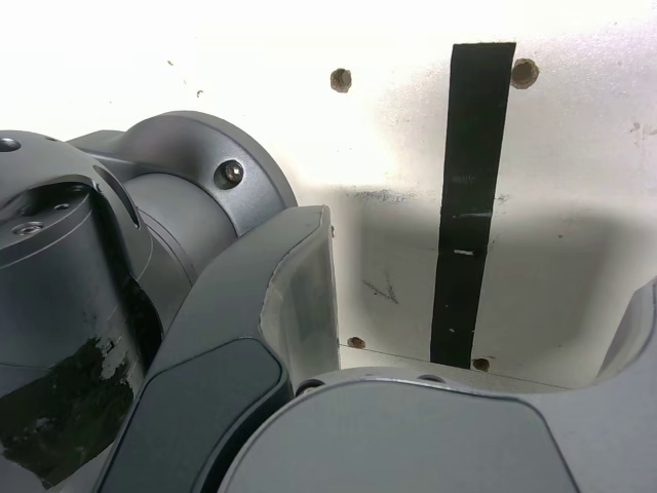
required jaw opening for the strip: 2.0 centimetres
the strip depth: 16.2 centimetres
